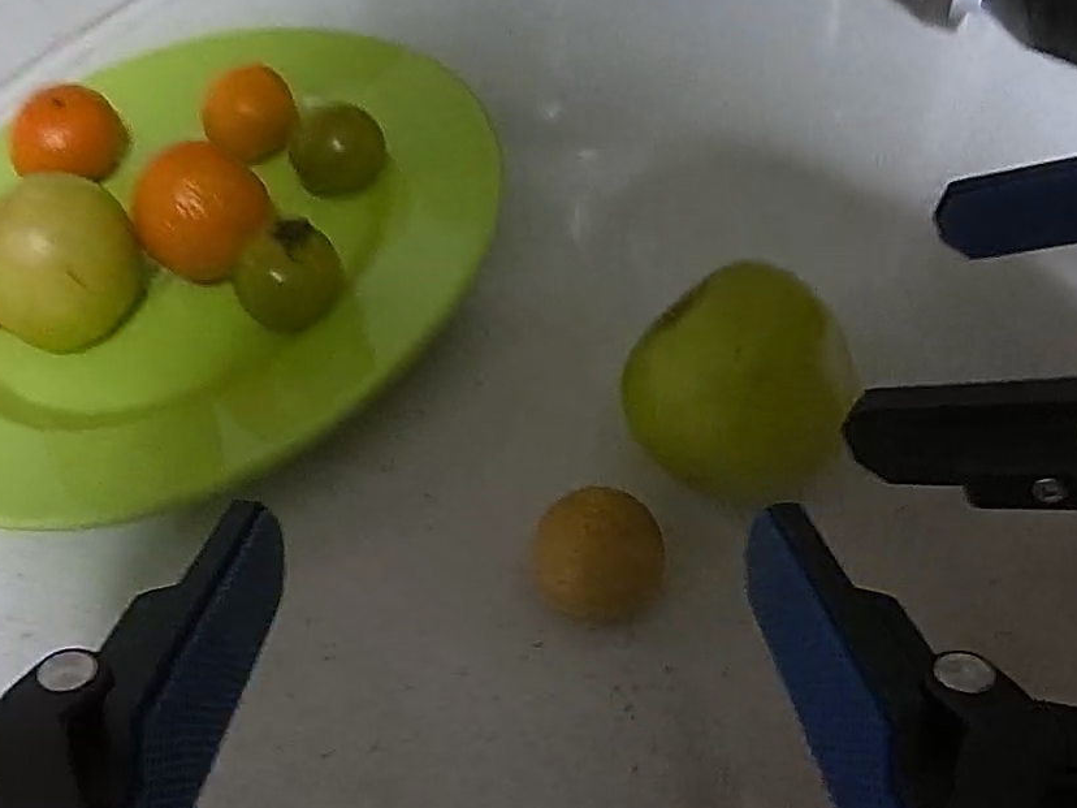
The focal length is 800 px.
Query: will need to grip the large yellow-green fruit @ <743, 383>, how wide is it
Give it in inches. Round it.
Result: 2 inches.
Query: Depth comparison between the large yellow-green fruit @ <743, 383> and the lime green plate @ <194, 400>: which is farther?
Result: The lime green plate.
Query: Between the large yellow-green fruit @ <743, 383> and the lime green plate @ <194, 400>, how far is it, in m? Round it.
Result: 0.13 meters.
